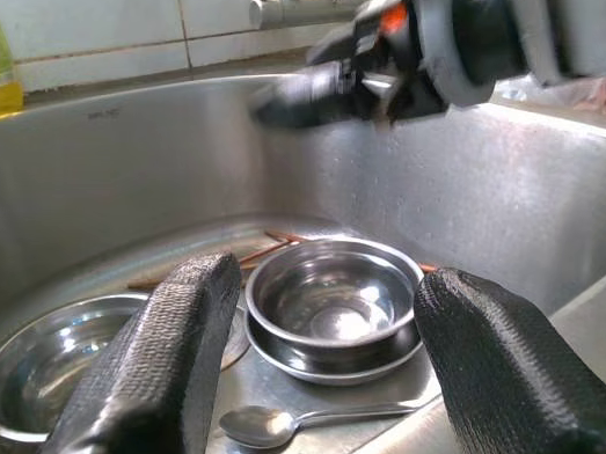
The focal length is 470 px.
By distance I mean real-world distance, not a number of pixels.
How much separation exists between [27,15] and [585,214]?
20.47 inches

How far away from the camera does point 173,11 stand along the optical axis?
52.9 cm

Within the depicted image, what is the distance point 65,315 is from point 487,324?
1.451 ft

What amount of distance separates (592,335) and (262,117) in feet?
0.615

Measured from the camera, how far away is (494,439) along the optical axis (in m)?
0.070

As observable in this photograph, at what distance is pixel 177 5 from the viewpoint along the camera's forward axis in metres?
0.529

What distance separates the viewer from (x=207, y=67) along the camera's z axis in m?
0.561

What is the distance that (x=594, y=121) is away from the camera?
0.320 meters

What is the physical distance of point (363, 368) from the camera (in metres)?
0.366

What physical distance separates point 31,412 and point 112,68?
35.4cm

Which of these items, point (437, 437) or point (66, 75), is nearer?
point (437, 437)

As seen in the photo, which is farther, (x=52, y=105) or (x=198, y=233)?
(x=198, y=233)

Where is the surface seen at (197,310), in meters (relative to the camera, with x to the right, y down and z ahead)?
(-0.016, 0.013, 0.073)

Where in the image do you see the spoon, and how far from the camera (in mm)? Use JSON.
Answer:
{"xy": [261, 424], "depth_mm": 348}

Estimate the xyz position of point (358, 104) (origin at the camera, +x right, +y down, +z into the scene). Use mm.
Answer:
(27, -59, 227)

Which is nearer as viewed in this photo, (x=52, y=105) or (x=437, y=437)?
(x=437, y=437)

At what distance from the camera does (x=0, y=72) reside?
0.408m

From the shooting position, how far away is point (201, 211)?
569mm
